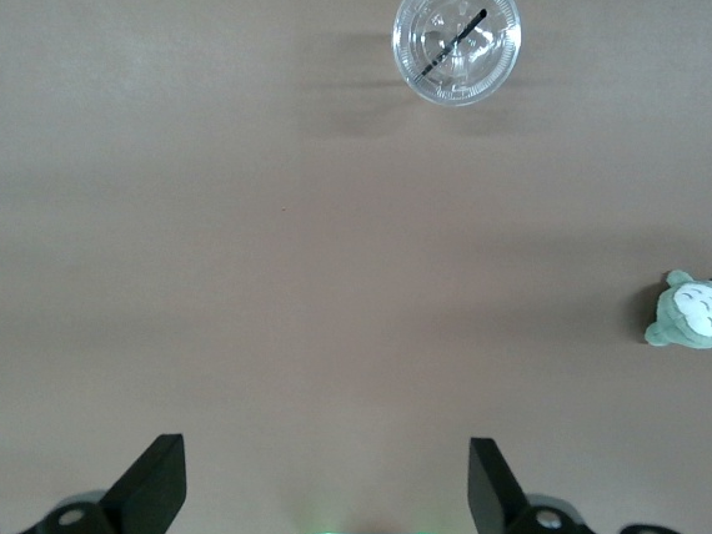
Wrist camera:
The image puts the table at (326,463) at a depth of 62.5 cm.
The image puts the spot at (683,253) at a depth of 54.9 cm.
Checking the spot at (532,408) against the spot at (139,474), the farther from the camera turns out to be the spot at (532,408).
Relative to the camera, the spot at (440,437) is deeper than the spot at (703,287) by 8.6 cm.
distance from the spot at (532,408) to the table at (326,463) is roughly 27.3 cm
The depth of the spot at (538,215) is 54.1 cm.
